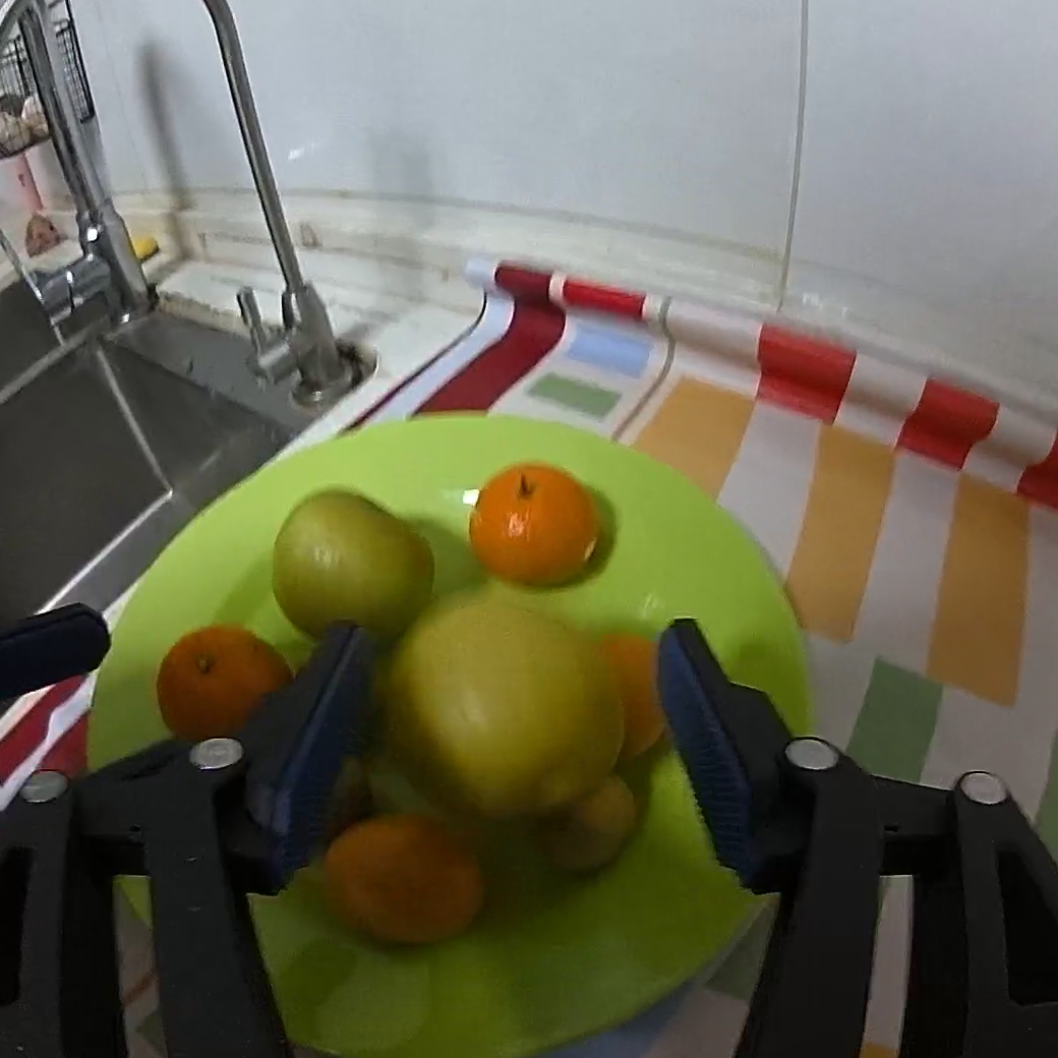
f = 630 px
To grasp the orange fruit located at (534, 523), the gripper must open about 4.0 centimeters.
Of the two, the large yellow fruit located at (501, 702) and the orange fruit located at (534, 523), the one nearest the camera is the large yellow fruit.
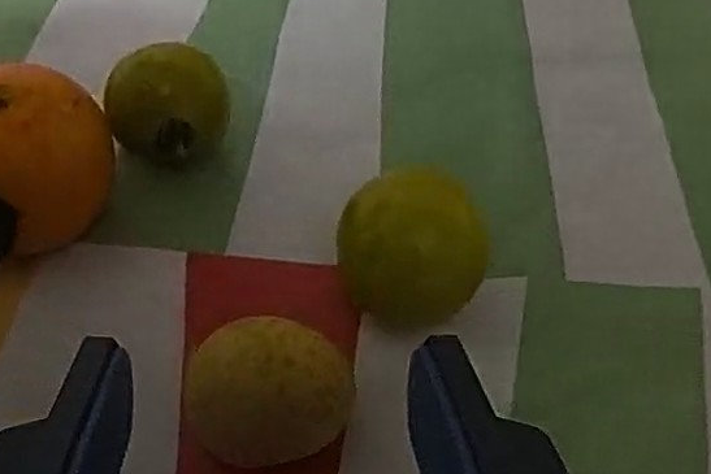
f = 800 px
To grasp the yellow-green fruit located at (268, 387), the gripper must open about 2.8 centimeters.
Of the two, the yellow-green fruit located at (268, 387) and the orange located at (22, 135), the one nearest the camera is the yellow-green fruit.
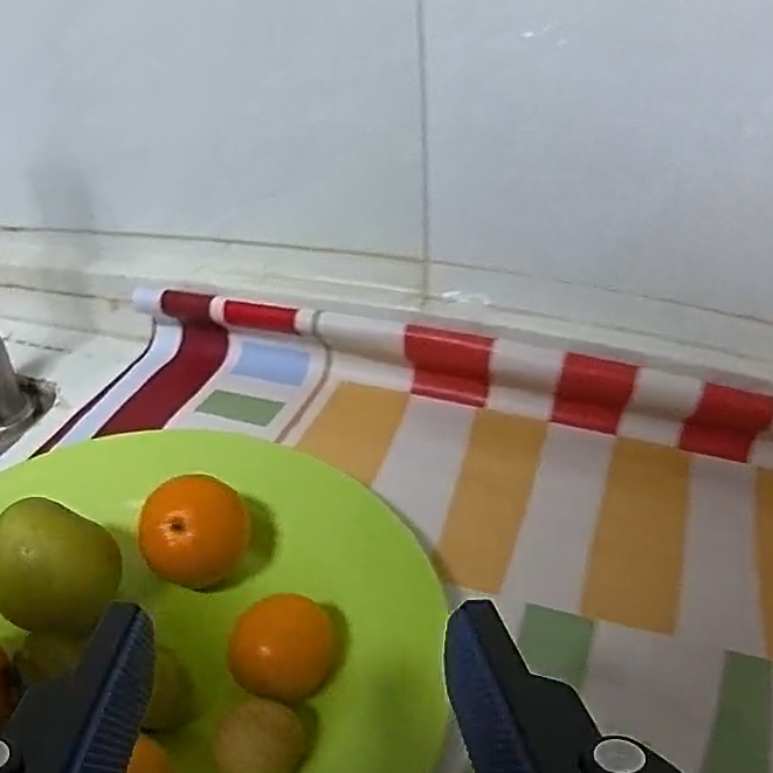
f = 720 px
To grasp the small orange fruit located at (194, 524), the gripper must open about 4.1 centimeters.
